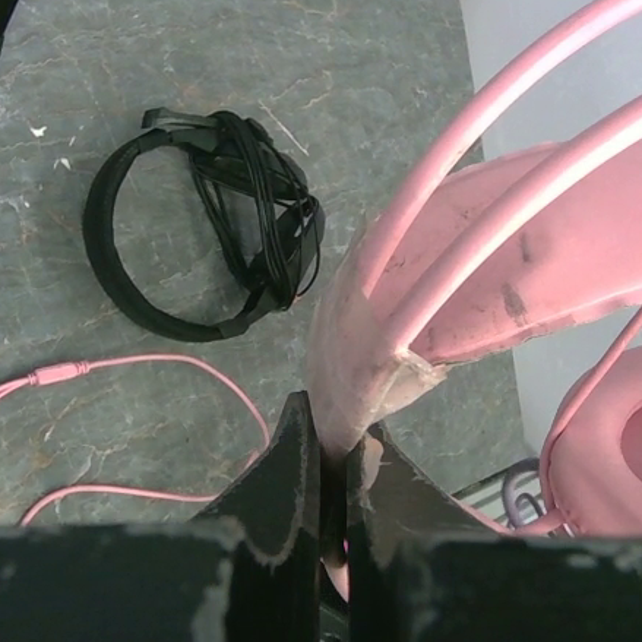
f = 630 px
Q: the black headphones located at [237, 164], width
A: I'd put it at 16.3 cm.
